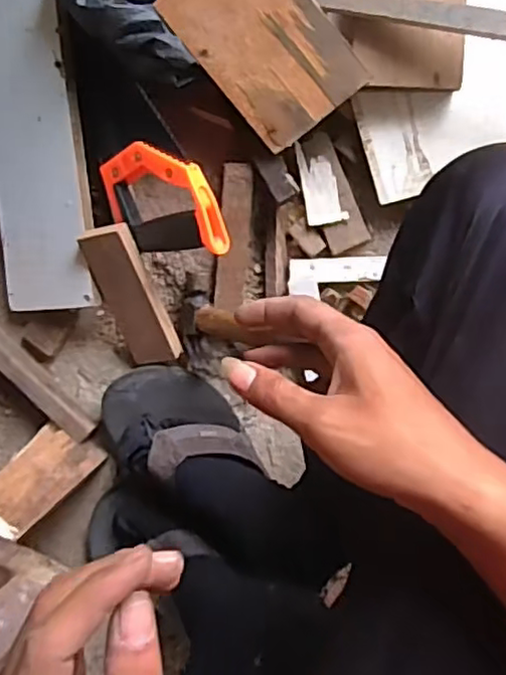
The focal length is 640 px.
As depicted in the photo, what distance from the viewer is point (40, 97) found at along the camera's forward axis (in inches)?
24.56

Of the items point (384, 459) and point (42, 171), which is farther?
point (42, 171)

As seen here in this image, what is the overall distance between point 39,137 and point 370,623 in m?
0.521

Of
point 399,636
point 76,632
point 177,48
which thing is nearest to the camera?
point 76,632

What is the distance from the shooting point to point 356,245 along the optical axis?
0.671m

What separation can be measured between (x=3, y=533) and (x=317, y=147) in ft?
1.478

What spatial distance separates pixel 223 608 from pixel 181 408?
0.593ft

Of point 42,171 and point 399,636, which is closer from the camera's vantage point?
point 399,636

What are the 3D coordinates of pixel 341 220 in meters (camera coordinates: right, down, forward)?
(0.094, -0.125, 0.669)

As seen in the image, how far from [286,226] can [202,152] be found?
12.0cm

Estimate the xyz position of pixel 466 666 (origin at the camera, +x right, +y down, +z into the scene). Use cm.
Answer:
(11.6, 17.3, 38.9)

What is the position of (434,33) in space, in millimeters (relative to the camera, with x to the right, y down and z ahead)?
(177, -295, 582)

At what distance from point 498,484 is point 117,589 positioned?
0.573 ft

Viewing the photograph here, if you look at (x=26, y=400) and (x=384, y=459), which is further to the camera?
(x=26, y=400)

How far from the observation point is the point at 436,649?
39.3 centimetres

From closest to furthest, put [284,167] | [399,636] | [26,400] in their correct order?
[399,636] → [284,167] → [26,400]

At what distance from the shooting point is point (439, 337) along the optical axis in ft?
1.250

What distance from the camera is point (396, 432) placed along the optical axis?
0.320m

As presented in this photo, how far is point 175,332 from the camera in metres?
0.677

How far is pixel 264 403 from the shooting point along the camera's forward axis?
1.129ft

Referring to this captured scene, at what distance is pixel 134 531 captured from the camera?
2.295 ft

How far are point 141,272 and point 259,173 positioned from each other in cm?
15.4

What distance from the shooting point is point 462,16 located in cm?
53.5
